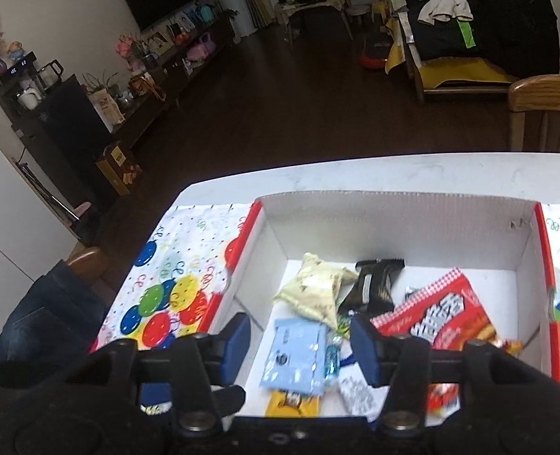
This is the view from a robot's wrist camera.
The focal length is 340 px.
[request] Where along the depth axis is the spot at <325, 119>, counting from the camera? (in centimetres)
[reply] It's 200.9 cm away.
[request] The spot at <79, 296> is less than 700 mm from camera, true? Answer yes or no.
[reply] Yes
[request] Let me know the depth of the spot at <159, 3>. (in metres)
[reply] Its depth is about 2.974 m.
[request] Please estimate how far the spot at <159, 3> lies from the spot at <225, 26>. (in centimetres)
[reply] It's about 96.8 cm.
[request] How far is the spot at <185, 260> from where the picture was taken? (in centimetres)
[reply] Somewhere near 48.8 cm.
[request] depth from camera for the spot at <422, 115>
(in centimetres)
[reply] About 172.6 cm.
